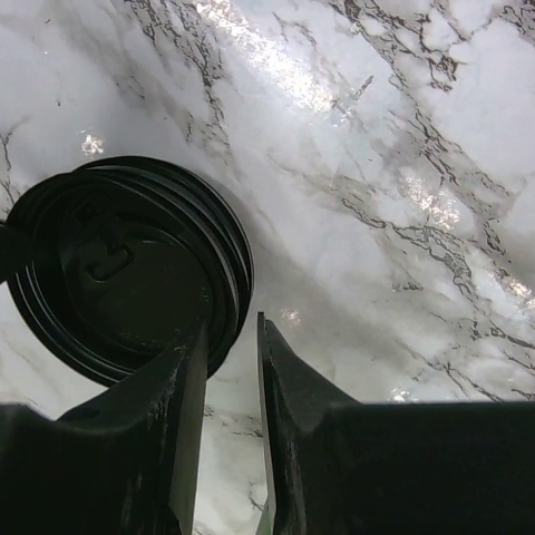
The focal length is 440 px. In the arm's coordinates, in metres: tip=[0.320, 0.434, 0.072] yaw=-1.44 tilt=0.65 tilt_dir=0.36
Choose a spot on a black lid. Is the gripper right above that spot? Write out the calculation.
Black lid: pixel (143, 255)
Where the gripper would land: (244, 305)
Error right in the picture ≈ -0.039 m
Error up in the picture ≈ 0.020 m
Picture right, in the arm's axes = (cos(yaw), sin(yaw)) = (cos(-1.44), sin(-1.44)) = (0.130, -0.991)
Picture up, in the arm's axes = (-sin(yaw), cos(yaw)) = (0.991, 0.130)
Move = error right · picture right + error up · picture up = -0.039 · (0.130, -0.991) + 0.020 · (0.991, 0.130) = (0.015, 0.041) m
Target = tip + move = (0.320, 0.434) + (0.015, 0.041) = (0.335, 0.475) m
Distance to move = √(0.015² + 0.041²) = 0.044 m
Lined up (within 0.02 m)? 0.044 ≥ 0.02, so no
